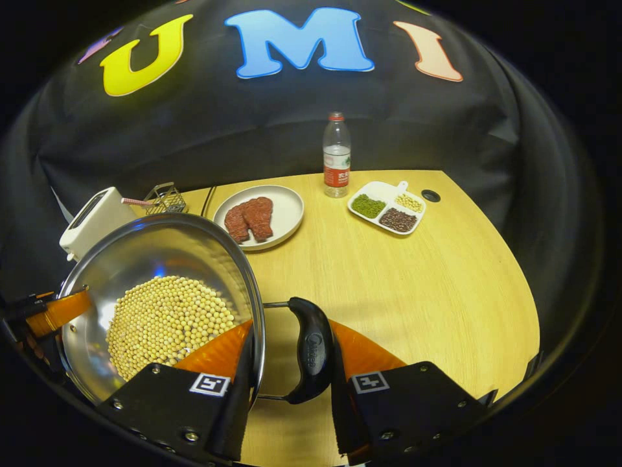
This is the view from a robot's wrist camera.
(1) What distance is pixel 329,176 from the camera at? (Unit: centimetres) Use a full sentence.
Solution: The camera is separated from pixel 329,176 by 47.0 cm.
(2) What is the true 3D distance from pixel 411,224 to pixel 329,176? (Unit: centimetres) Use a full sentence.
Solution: In the real scene, pixel 411,224 and pixel 329,176 are separated by 22.2 cm, point to point.
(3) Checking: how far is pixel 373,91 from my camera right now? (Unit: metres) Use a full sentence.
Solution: Pixel 373,91 lies at roughly 0.407 m from the camera.
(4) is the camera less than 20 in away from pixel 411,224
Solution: yes
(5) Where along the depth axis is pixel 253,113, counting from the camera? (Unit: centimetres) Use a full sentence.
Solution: Measured from the camera, pixel 253,113 is 43.8 cm away.
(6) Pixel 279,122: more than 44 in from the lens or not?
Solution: no
